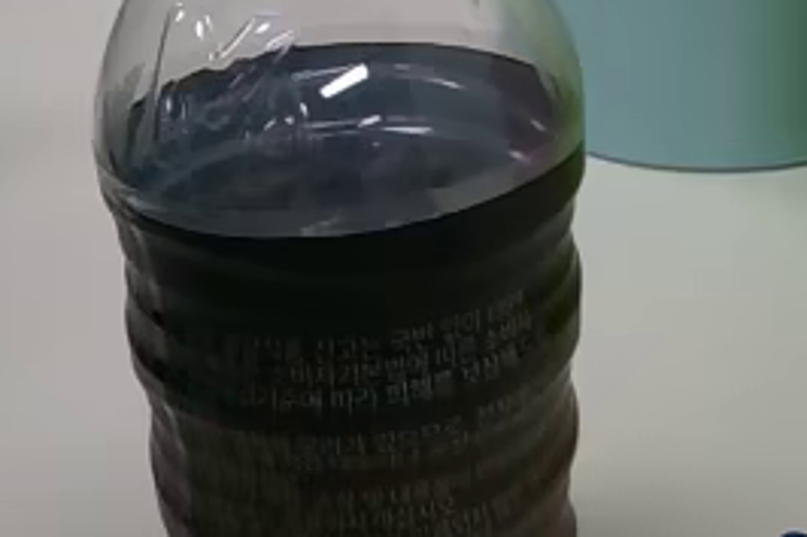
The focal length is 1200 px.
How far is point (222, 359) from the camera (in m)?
0.15
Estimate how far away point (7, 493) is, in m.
0.29
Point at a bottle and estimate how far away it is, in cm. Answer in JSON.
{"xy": [353, 268], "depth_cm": 14.3}
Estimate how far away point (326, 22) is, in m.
0.14
